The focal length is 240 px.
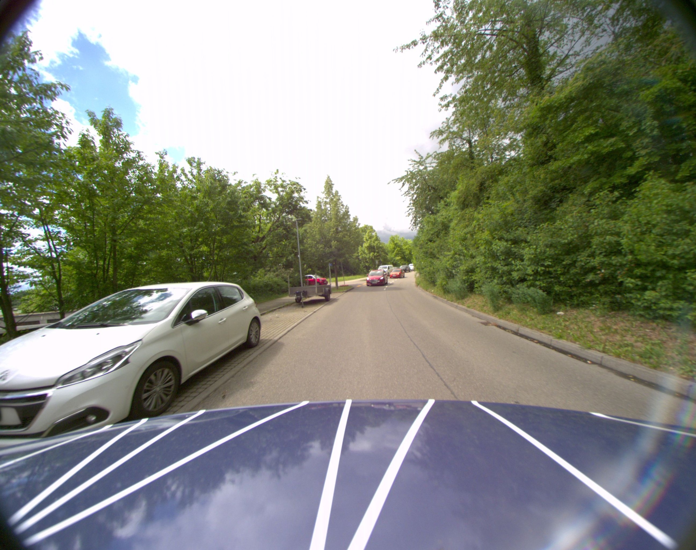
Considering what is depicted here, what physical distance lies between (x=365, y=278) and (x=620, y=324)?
36.9 metres

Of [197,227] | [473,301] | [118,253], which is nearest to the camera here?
[118,253]

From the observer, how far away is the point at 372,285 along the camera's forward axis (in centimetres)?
2531

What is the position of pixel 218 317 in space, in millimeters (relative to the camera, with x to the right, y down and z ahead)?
(-2201, 666, 4109)

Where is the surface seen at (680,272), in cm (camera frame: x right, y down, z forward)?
(482, -7, 356)

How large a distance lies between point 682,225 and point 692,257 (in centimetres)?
46

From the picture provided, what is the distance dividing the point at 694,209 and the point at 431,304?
9363mm

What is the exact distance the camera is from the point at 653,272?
3666 millimetres

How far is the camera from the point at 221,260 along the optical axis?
12813mm

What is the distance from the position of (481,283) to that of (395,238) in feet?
220

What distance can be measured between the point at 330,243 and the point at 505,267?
14.2 m

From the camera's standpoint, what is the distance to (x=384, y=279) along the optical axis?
2537 cm

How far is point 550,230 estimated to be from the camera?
5875mm

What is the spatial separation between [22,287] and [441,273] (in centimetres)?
1480

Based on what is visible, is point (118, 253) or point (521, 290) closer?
point (521, 290)

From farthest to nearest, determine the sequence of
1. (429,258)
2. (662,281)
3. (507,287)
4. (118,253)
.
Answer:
(429,258)
(118,253)
(507,287)
(662,281)

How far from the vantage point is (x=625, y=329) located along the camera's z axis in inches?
172

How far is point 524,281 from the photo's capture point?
6552 mm

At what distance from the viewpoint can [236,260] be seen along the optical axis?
44.7ft

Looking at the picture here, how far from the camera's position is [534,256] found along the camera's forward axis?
5897mm

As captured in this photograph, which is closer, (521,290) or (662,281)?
(662,281)

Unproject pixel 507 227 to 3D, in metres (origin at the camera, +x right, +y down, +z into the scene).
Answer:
(4.96, -1.58, 7.65)

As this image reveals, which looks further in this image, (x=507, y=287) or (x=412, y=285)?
(x=412, y=285)
